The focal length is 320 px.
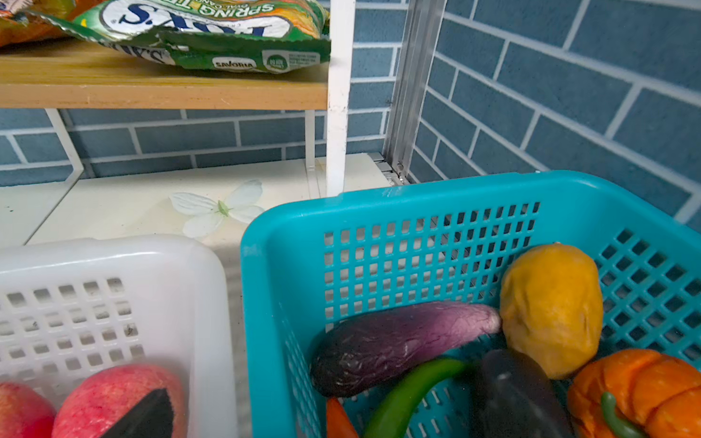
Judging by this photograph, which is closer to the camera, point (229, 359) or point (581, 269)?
point (229, 359)

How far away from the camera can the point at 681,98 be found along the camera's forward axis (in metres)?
0.21

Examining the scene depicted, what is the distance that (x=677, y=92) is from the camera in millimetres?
217

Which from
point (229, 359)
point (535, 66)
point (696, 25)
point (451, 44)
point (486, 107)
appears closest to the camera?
point (229, 359)

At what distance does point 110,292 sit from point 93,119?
31.1cm

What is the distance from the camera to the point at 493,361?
0.693ft

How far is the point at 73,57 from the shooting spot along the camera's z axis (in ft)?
0.59

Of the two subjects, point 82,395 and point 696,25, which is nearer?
point 82,395

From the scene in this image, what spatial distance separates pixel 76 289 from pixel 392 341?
0.17 metres

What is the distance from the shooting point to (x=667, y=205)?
0.745 ft

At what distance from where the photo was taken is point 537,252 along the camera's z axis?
9.31 inches

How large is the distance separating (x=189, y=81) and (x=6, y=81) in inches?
3.42

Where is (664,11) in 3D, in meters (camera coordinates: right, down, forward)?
(0.194, -0.122, 0.218)

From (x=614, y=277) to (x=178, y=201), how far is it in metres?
0.40

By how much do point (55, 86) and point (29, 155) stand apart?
12.23 inches

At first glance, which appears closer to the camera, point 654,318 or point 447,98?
point 654,318

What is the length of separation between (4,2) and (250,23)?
0.12 metres

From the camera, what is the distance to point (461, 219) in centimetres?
24.3

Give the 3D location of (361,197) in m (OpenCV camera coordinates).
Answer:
(0.006, -0.013, 0.204)

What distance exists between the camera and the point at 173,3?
0.18 meters

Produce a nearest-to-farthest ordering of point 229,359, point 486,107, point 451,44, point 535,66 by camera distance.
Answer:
point 229,359, point 535,66, point 486,107, point 451,44

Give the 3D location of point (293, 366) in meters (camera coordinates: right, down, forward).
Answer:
(-0.025, 0.060, 0.139)

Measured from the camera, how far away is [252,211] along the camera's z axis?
35.0 cm
